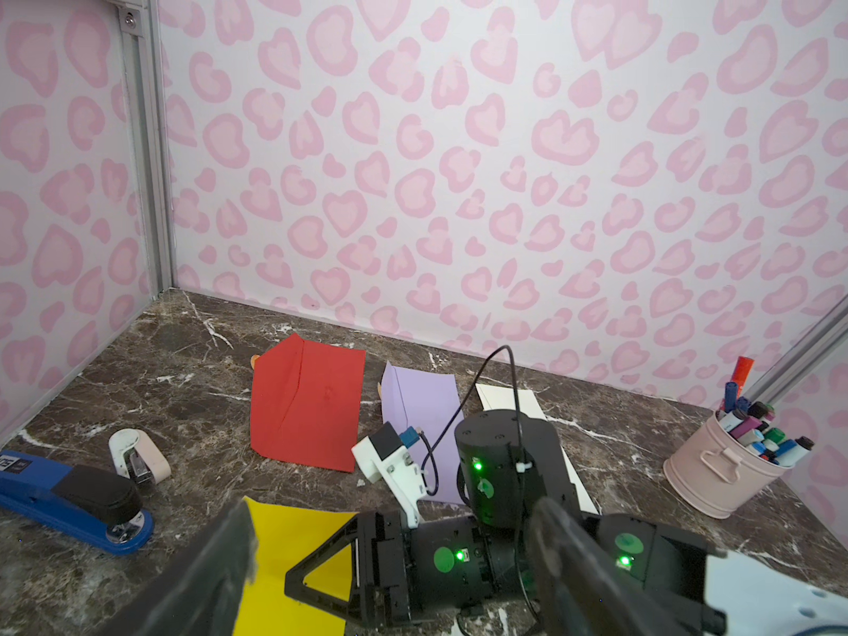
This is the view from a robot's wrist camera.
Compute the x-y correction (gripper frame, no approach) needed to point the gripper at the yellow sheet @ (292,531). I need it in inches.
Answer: 4 in left, 10 in down
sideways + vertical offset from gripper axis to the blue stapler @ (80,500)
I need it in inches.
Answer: 10 in left, 7 in down
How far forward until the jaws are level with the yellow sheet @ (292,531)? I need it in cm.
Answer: roughly 17 cm
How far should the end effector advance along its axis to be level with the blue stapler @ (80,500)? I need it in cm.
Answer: roughly 13 cm
